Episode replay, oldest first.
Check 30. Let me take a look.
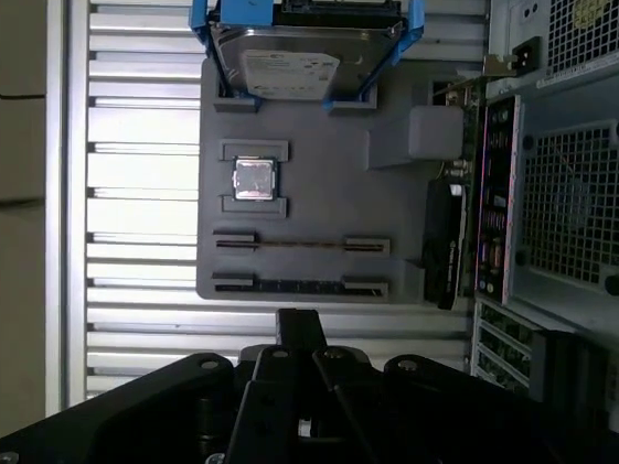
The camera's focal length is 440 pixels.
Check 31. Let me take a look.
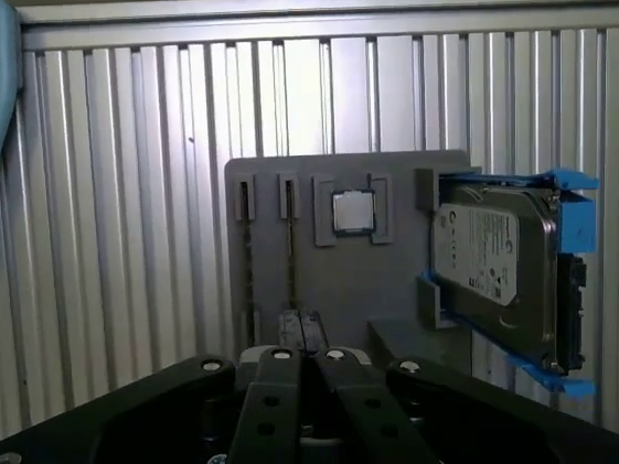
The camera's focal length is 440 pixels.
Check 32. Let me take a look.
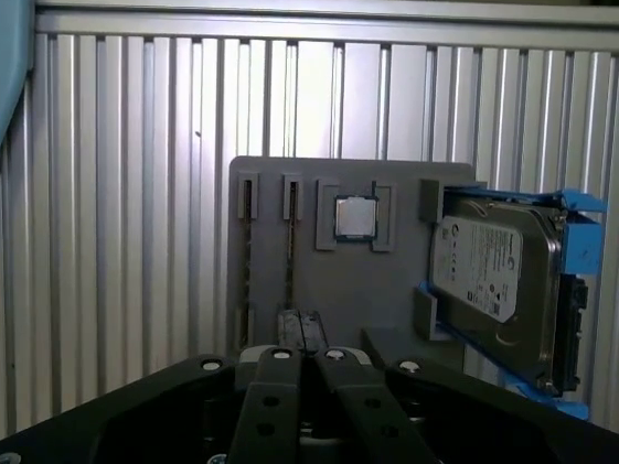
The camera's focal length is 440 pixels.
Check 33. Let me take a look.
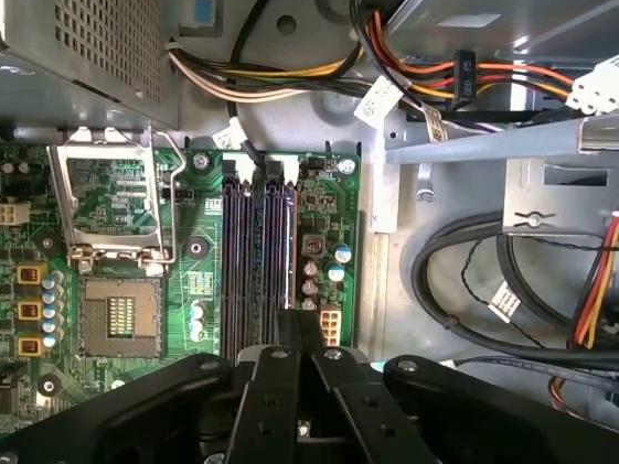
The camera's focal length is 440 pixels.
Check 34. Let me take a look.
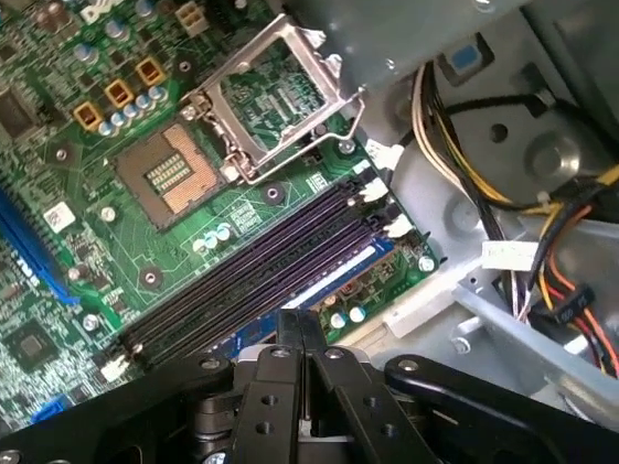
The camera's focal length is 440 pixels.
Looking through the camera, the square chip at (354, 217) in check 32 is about 354 millimeters away.
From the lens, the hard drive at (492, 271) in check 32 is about 275 millimeters away.
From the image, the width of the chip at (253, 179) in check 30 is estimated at 35 millimeters.
